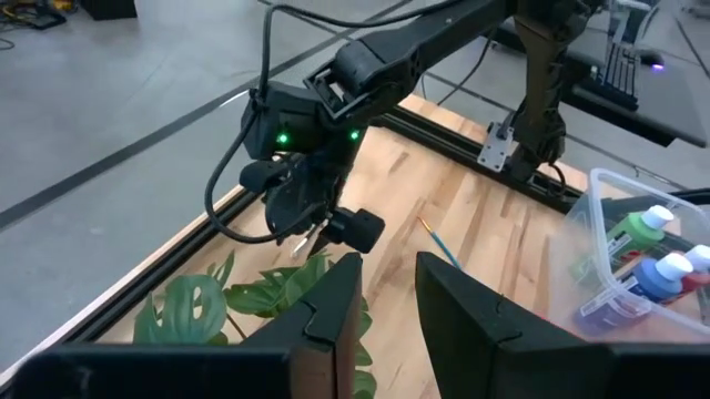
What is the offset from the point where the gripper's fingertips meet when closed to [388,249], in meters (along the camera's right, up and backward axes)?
(0.037, -0.053, -0.442)

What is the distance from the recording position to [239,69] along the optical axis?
239.4 centimetres

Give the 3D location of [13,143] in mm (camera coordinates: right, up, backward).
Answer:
(-1574, 273, -1625)

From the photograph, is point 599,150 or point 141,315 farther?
point 599,150

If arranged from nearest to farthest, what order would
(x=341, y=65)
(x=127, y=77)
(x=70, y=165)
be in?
(x=341, y=65), (x=70, y=165), (x=127, y=77)

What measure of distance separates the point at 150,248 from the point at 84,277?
227mm

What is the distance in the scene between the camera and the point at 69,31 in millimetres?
2303

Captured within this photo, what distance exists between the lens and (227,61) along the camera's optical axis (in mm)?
2430

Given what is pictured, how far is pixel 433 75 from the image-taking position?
2.824 m

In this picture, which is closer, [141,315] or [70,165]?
[141,315]

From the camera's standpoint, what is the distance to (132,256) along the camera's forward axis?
1.373m

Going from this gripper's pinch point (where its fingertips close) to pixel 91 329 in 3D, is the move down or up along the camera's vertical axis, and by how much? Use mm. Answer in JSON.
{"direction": "down", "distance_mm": 116}

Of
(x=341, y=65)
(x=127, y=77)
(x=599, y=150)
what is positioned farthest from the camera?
(x=599, y=150)

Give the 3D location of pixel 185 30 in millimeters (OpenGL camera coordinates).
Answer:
(-1262, 1266, -2606)

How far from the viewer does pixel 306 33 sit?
9.678ft

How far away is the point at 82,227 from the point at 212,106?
0.968 metres

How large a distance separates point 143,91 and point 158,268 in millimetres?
2021

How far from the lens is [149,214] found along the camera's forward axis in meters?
1.512

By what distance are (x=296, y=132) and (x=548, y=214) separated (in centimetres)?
55.6

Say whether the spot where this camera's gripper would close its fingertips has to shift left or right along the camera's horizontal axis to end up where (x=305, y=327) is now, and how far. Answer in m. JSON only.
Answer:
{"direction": "left", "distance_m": 0.019}

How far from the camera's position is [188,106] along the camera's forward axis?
2.034 metres

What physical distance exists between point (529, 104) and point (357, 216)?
37.3cm

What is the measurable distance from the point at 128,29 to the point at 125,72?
57.0 cm

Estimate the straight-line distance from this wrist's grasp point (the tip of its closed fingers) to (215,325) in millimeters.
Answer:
148

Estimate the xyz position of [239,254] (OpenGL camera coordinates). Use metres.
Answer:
(-0.163, -0.070, -0.490)

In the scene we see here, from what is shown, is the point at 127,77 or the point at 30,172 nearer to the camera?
the point at 30,172

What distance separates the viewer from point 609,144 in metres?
2.631
